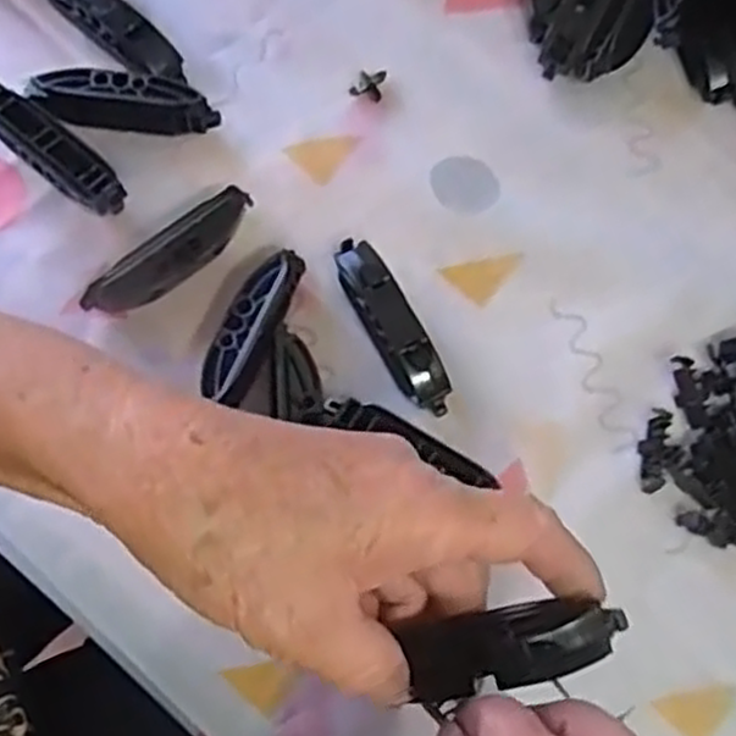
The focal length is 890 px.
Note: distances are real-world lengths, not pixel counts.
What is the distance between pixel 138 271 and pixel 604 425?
0.673ft

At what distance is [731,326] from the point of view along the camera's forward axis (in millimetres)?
390

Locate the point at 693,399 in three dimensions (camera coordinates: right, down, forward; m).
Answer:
(0.138, 0.014, 0.378)

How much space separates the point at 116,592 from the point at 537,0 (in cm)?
32.6

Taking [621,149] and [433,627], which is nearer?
[433,627]

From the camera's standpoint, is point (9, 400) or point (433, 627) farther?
point (433, 627)

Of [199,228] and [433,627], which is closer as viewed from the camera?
[433,627]

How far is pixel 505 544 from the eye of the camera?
0.814 feet

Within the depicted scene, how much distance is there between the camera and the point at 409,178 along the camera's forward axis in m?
0.402

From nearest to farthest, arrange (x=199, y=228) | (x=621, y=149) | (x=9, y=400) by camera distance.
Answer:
1. (x=9, y=400)
2. (x=199, y=228)
3. (x=621, y=149)

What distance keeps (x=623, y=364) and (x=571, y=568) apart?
14.3 centimetres

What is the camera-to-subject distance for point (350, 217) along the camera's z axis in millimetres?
393

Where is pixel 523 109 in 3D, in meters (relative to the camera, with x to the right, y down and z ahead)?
(0.071, -0.118, 0.416)

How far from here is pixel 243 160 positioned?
39.7 cm

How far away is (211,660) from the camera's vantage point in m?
0.339

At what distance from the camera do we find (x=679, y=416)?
37.7cm

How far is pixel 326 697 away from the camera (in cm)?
33.1

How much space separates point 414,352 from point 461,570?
0.383ft

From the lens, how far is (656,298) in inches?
15.41

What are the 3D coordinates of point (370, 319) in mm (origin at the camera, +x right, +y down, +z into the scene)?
(1, -20, 371)

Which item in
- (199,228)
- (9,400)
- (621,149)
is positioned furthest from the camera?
(621,149)

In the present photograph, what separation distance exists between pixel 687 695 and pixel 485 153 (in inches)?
9.68

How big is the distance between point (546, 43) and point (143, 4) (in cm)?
18.5
